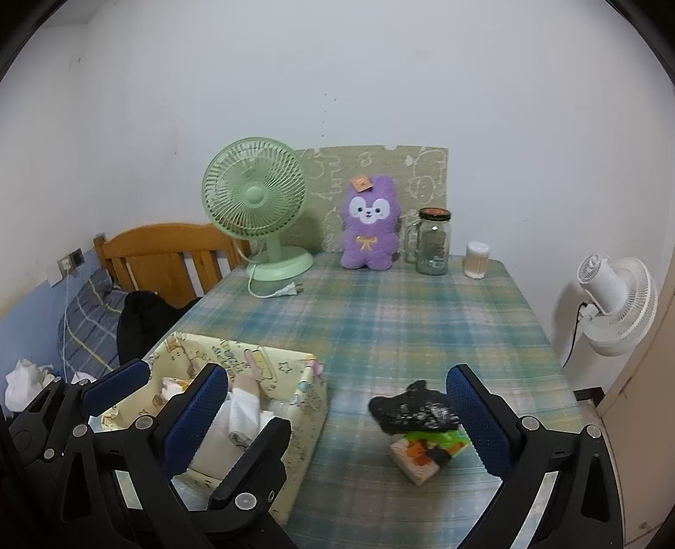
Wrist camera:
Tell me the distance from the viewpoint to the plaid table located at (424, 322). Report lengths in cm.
42.2 cm
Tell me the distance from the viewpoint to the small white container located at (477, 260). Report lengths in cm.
52.3 cm
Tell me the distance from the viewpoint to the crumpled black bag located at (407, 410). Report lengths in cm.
22.9 cm
